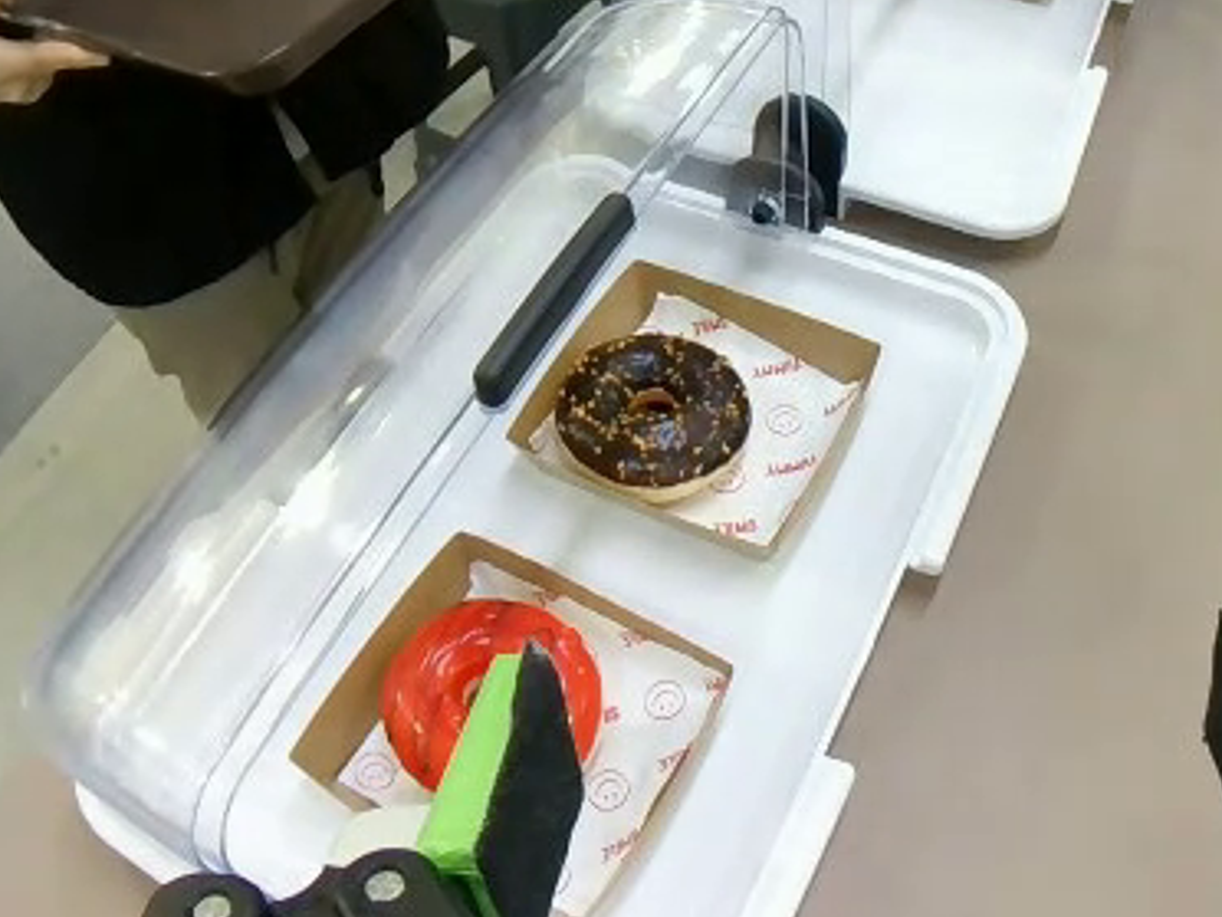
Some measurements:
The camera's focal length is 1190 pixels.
If someone meant to list the chocolate donut at (x=648, y=415) and the red-glazed donut at (x=431, y=681) from right to left but mistakenly went left to right, which would they name first, the red-glazed donut at (x=431, y=681) or the chocolate donut at (x=648, y=415)?
the red-glazed donut
If a scanner read the photo column by column starting from the left, which would it reach first: the red-glazed donut at (x=431, y=681) or the chocolate donut at (x=648, y=415)?
the red-glazed donut
If a banner gradually covered the image from the top down, which of the chocolate donut at (x=648, y=415) or the red-glazed donut at (x=431, y=681) would be hidden first?
the chocolate donut
